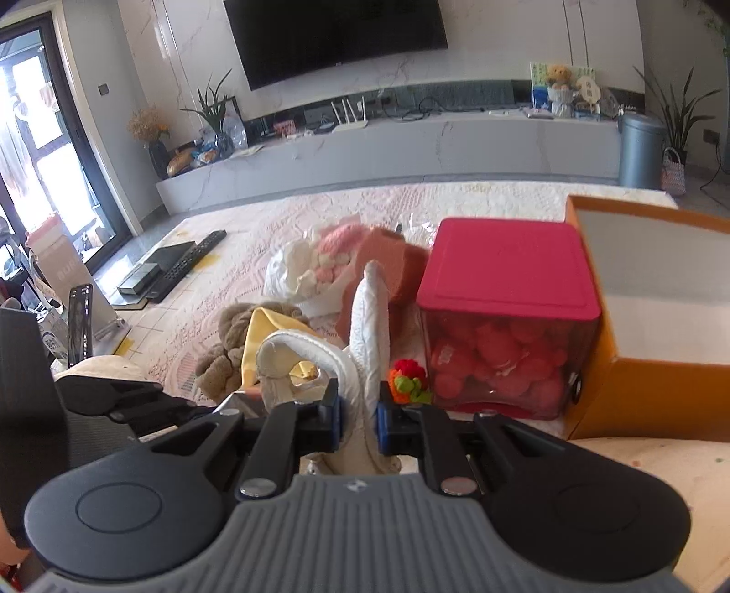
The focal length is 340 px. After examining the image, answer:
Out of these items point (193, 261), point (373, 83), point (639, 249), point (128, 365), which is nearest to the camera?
point (639, 249)

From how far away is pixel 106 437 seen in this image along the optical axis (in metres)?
0.145

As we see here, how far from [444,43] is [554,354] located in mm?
1834

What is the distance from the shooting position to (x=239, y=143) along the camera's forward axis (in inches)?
82.55

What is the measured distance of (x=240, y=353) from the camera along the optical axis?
32.0cm

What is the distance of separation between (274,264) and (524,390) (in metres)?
0.288

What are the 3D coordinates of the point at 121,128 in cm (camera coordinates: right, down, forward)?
(-194.4, -145.2, 193.9)

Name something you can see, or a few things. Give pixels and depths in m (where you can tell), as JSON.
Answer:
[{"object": "red-lidded box", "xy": [507, 292], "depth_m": 0.207}, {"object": "white slipper", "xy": [370, 315], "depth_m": 0.125}, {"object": "orange box", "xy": [662, 292]}]

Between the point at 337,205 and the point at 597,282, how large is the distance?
546 mm

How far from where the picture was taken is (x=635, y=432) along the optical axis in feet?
0.588

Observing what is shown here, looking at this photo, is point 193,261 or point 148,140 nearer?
point 193,261

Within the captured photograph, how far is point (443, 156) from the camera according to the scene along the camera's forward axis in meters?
1.670

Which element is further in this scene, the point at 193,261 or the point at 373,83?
the point at 373,83

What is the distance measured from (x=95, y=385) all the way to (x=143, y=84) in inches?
119.57

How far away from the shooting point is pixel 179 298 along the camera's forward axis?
54.0 cm

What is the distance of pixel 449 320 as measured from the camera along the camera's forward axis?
0.734ft

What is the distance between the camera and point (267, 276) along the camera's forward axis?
0.401m

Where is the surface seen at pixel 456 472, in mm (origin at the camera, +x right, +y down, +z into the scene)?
(19, 33, 61)
